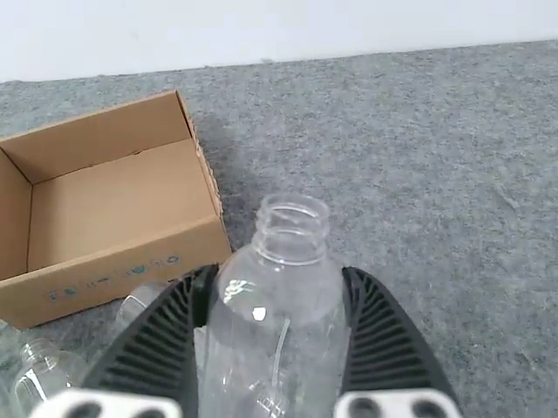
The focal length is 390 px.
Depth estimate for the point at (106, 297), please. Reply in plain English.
The distance between the lens and the point at (106, 297) is 31.5 cm.
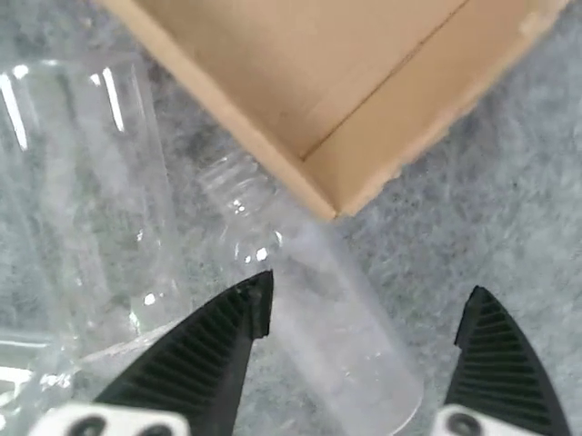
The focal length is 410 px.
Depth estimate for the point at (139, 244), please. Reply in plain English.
The distance between the lens and the point at (139, 244) is 14.6 cm.
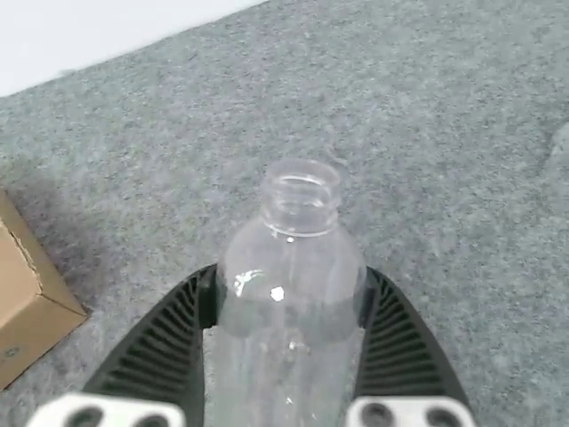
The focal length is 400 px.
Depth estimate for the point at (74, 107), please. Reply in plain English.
The distance between the lens and the point at (74, 107) is 36.2 cm.
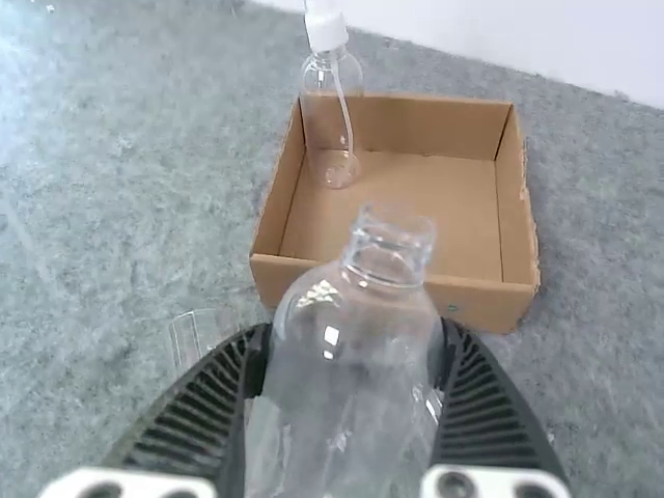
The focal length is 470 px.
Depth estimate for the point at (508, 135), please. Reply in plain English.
The distance between the lens and the point at (508, 135) is 33.7 cm.
